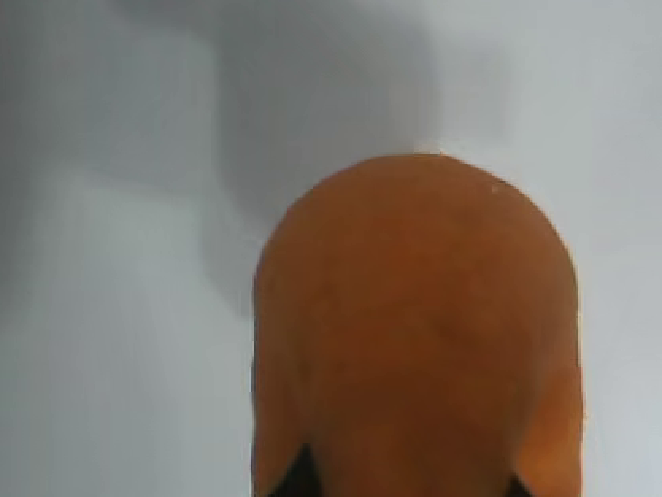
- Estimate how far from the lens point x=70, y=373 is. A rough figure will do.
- 25 centimeters
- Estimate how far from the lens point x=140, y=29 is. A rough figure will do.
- 23 centimeters
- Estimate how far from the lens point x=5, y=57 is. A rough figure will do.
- 23 centimeters
